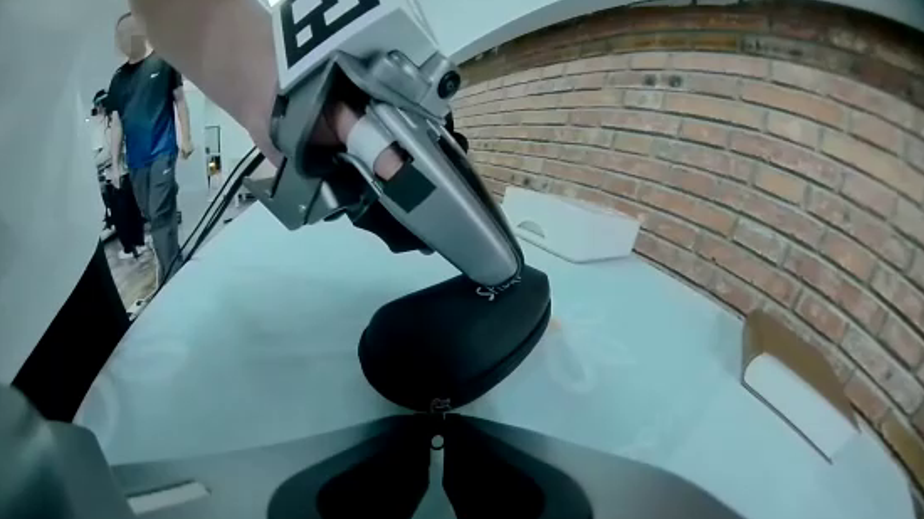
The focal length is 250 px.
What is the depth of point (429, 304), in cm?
14.3
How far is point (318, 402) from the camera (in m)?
0.128
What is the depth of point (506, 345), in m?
0.138
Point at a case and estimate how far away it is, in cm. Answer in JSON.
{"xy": [447, 345], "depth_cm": 13.0}
